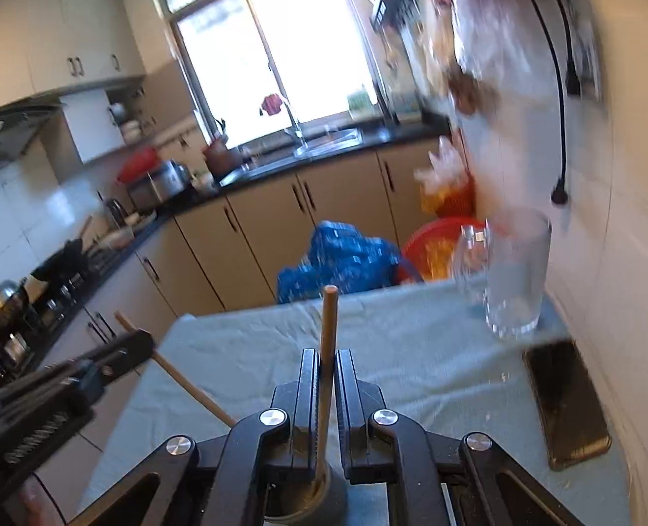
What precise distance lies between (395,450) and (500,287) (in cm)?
31.7

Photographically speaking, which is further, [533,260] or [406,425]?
[533,260]

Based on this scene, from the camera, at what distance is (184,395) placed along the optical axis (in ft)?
1.341

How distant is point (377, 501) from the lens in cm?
22.2

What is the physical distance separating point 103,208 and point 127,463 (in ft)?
5.671

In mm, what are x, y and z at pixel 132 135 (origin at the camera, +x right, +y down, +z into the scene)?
(-1250, -860, 1564)

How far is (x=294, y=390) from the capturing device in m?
0.094

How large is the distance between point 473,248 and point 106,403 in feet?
4.097

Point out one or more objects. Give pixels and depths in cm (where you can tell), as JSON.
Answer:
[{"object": "dark phone", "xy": [567, 406]}, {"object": "glass mug", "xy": [515, 274]}, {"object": "grey cup", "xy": [321, 504], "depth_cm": 17.1}]

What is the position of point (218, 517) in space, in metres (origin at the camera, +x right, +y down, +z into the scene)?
(-0.022, 0.052, 0.043)

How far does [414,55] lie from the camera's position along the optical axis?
1113 mm

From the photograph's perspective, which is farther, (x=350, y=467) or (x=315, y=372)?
(x=315, y=372)

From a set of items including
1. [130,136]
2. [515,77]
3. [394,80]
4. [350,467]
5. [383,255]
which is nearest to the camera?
[350,467]

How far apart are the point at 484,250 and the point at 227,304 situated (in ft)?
5.485

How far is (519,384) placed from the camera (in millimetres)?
274

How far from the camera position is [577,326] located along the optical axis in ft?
1.420

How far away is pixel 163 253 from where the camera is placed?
1.353m

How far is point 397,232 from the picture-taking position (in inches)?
54.98
